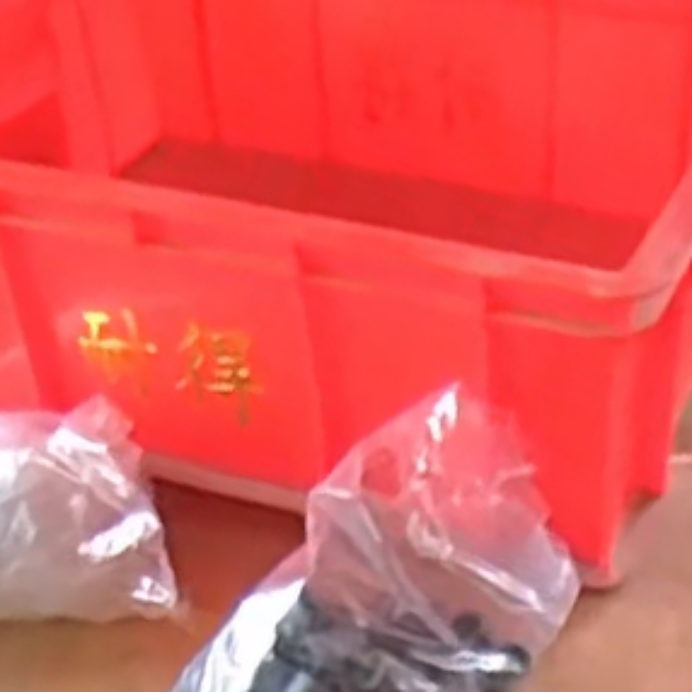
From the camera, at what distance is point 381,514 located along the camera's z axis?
0.458 meters

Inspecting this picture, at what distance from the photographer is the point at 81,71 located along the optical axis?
0.800 m

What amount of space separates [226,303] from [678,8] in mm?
292

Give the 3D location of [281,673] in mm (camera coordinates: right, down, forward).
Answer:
(-20, 102, 449)

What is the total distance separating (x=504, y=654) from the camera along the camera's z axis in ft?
1.562

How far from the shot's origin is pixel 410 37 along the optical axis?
76.2 centimetres

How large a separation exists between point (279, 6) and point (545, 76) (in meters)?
0.152

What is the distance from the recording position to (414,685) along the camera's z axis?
45.8cm

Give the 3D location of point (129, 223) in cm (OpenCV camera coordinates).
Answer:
(-7.9, -4.4, 53.7)

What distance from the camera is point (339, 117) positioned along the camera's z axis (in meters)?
0.803

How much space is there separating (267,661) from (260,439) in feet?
0.488

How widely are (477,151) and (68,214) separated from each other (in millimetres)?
298

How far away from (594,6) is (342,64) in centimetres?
14.7

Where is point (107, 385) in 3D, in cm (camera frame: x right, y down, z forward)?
(-9.9, 1.7, 61.2)

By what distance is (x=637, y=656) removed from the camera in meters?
0.512

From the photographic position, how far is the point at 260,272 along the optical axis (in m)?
0.524

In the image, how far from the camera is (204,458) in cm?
60.6
